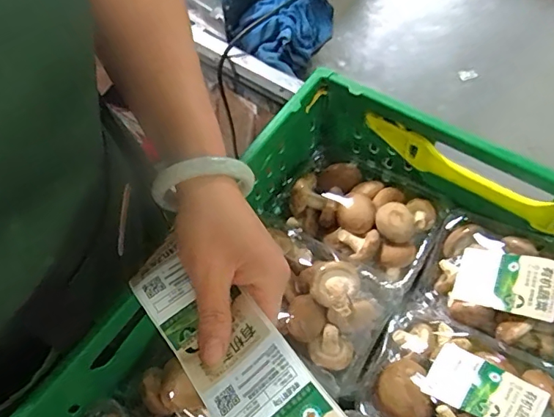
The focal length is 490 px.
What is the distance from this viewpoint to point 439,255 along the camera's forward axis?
1.707 feet

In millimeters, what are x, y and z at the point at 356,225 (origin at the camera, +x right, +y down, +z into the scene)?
(85, 19, 523)

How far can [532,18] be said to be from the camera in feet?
2.563

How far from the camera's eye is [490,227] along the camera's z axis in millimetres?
519

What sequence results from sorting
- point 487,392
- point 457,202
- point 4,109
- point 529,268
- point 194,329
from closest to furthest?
point 4,109
point 194,329
point 487,392
point 529,268
point 457,202

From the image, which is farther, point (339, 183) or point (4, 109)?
point (339, 183)

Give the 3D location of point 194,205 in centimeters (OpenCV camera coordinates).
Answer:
(-5.3, -0.2, 31.2)

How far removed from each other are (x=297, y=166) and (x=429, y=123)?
171 mm

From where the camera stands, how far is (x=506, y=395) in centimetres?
40.6

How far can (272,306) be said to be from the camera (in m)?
0.296

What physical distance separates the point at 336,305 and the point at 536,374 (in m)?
0.179

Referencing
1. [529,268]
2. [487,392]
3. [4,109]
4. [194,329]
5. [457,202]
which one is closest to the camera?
[4,109]

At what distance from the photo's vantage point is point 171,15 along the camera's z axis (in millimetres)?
373

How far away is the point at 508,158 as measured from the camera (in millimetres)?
440

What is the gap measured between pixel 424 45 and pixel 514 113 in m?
0.167

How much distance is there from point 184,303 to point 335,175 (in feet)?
0.984

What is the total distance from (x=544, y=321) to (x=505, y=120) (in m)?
0.321

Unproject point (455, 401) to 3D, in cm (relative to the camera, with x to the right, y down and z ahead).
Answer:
(15.0, 16.3, 41.3)

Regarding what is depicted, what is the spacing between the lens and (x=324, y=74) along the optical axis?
500mm

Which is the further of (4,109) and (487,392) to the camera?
(487,392)

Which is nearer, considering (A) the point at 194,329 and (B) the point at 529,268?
(A) the point at 194,329

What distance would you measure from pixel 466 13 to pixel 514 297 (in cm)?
48.8

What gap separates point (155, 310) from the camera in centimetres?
31.2
